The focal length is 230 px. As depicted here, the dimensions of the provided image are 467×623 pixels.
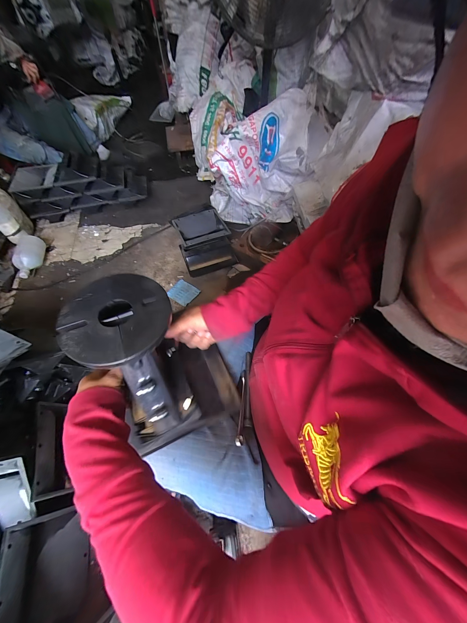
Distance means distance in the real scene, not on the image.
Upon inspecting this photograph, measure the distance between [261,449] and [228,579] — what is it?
0.702 feet

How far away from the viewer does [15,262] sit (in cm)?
118.1

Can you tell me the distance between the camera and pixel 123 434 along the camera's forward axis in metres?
0.285

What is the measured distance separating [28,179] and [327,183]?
69.71 inches

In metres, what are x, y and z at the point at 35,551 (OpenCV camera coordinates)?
(-0.512, 0.622, 0.589)

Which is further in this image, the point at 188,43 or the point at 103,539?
the point at 188,43

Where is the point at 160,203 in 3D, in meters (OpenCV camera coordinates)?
(-0.487, -0.721, 1.525)

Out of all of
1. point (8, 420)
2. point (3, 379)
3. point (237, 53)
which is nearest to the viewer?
point (3, 379)

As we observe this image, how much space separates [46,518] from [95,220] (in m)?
1.489

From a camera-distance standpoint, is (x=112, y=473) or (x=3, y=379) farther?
(x=3, y=379)

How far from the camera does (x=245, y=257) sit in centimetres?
111.2

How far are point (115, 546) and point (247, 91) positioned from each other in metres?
2.194

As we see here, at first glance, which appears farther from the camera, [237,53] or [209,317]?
[237,53]

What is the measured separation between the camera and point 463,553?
3.76 inches

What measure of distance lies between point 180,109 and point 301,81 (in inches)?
51.95

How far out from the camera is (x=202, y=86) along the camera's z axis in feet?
6.004

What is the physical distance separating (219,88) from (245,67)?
20.6cm

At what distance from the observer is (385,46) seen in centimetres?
46.8

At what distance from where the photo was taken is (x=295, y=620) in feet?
0.421

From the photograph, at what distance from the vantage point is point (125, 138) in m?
2.188

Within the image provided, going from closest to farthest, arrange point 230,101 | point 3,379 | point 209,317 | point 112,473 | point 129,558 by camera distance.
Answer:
point 129,558
point 112,473
point 209,317
point 3,379
point 230,101

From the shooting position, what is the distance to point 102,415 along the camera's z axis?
27.9 centimetres

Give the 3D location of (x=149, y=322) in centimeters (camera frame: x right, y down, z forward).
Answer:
(-9.4, 1.2, 25.2)
